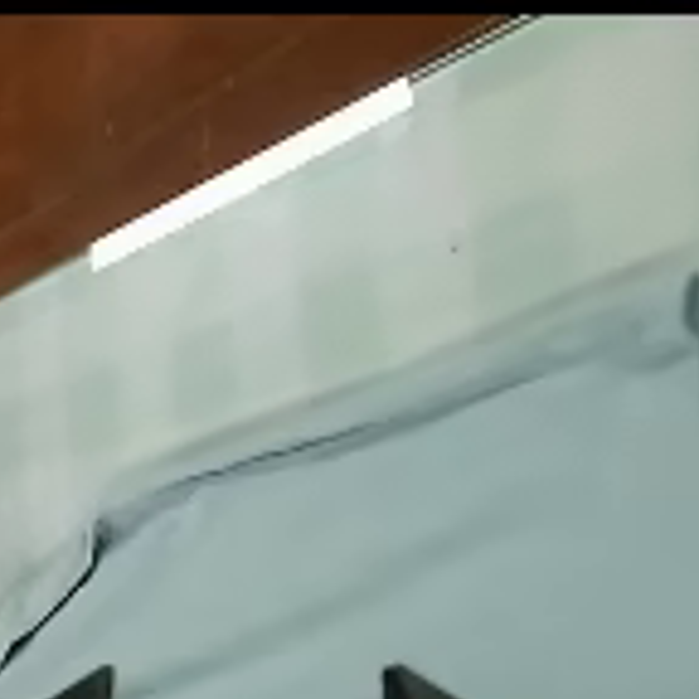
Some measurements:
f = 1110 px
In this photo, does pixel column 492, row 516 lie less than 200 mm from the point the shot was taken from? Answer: No.
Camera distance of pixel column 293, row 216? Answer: 45.3 cm.
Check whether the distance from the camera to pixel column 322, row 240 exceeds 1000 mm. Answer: No.
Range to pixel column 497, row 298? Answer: 38.5 cm.
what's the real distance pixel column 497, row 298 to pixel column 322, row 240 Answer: 8.6 cm.
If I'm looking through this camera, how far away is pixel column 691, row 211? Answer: 34.5 cm.
